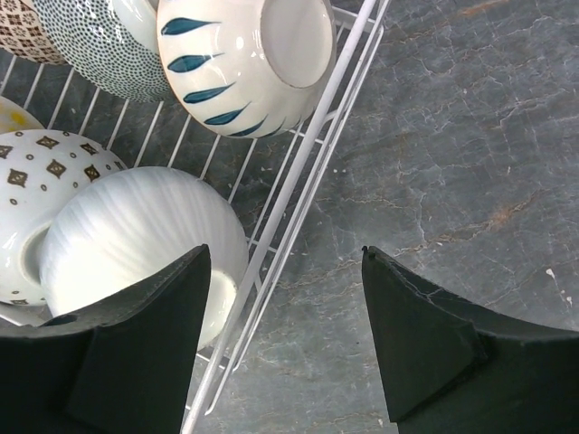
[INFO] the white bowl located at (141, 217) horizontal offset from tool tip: Left: 70 millimetres
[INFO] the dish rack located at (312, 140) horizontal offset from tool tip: Right: 12 millimetres
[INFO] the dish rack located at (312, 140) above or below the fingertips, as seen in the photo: Above
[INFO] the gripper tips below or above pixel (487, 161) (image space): Below
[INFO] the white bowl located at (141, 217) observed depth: 172 millimetres
